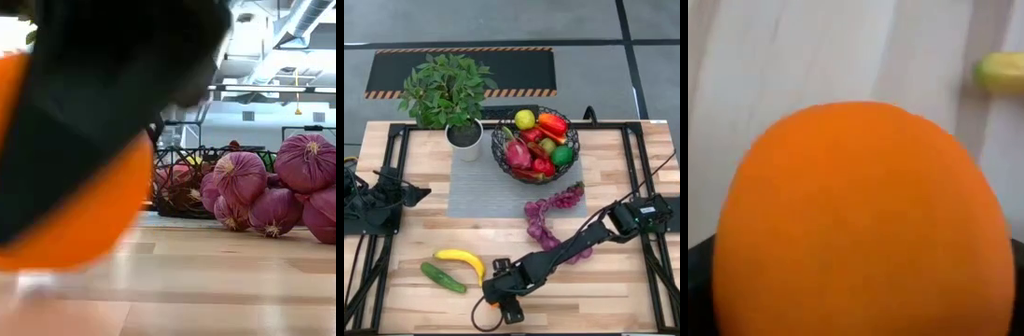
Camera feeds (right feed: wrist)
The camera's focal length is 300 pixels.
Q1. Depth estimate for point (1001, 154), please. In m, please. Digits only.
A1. 0.131

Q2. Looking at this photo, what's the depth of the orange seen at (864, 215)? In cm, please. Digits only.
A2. 6.5

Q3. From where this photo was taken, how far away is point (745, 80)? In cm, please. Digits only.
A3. 14.5

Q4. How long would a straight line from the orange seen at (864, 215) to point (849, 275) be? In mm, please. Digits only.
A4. 13

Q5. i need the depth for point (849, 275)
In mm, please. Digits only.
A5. 62

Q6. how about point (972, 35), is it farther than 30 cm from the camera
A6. No.

